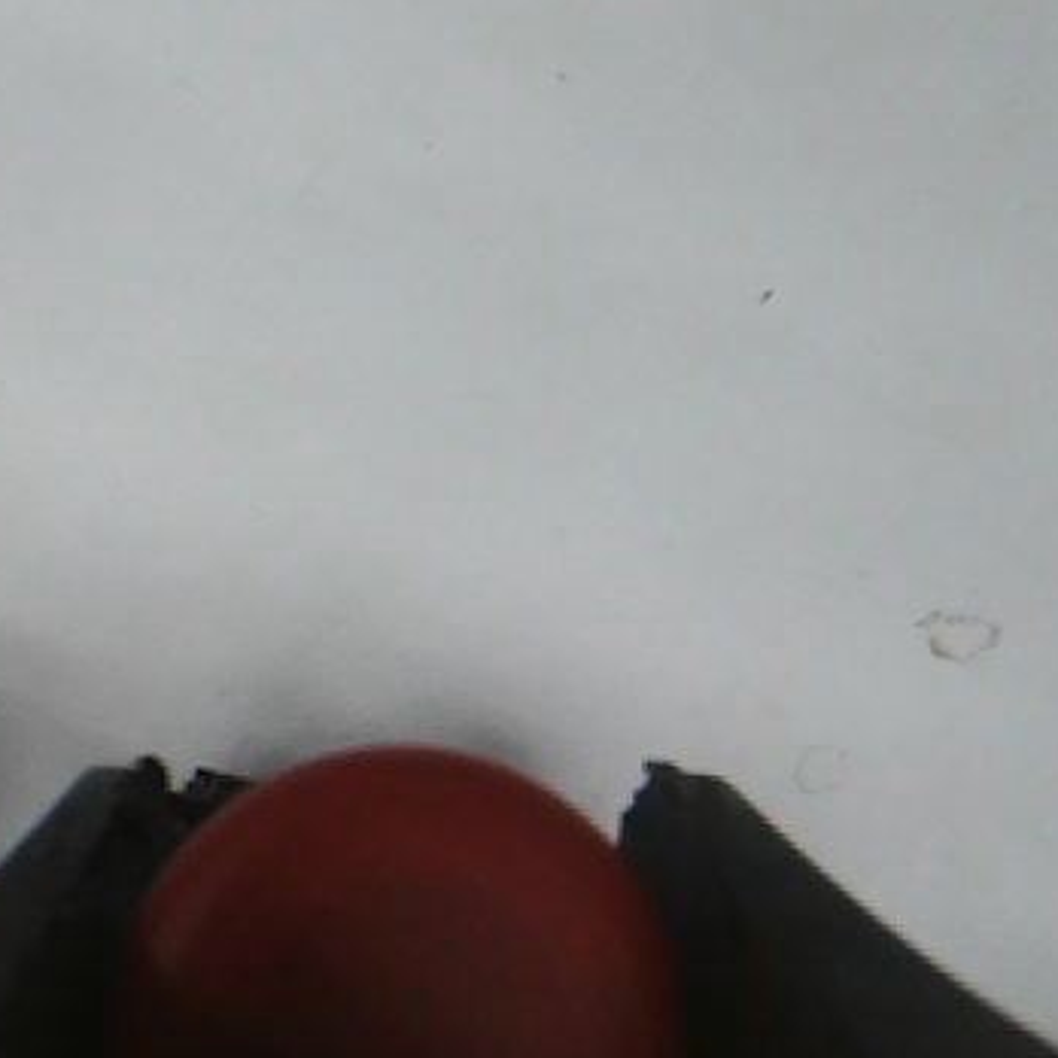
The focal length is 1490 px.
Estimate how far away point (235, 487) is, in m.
0.179
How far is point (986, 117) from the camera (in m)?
0.192
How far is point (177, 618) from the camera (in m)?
0.176
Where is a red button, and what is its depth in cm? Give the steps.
Pixel: (399, 1041)
Opposite edges: (117, 1038), (679, 1038)
Span in the image = 679 − 117 = 562 px
Real span ≈ 3.7 cm
Depth = focal length × real span ÷ span in the image = 1490 × 3.7 ÷ 562 = 9.8 cm
